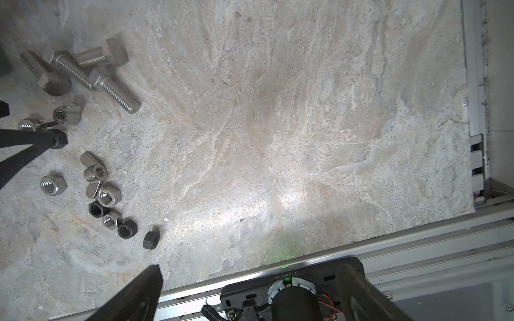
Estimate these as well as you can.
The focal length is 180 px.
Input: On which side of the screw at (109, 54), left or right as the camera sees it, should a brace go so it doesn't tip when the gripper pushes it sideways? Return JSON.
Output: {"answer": "left"}
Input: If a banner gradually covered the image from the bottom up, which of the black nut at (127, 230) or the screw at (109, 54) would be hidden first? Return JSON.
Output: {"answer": "the black nut"}
